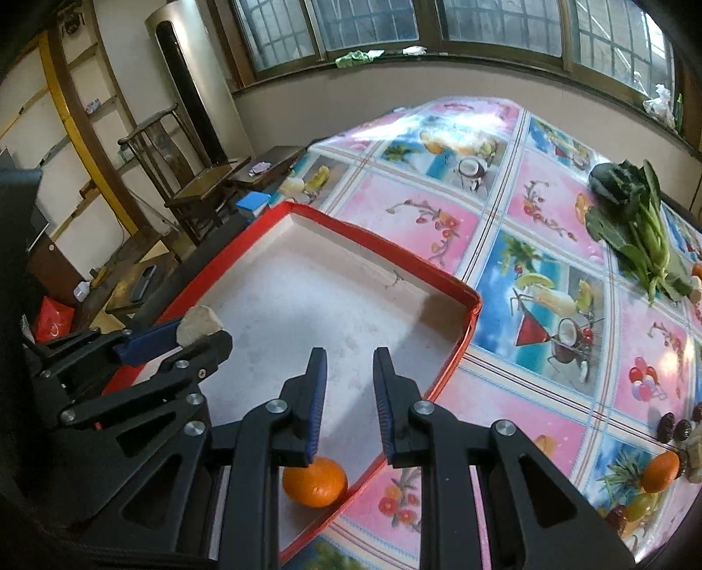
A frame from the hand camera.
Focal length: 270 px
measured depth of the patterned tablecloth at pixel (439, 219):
22.1 centimetres
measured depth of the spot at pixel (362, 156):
26.1 centimetres
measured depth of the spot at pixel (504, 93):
67.7 centimetres
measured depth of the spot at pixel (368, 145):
26.5 centimetres
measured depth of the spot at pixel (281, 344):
18.3 centimetres
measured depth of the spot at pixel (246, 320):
19.8 centimetres
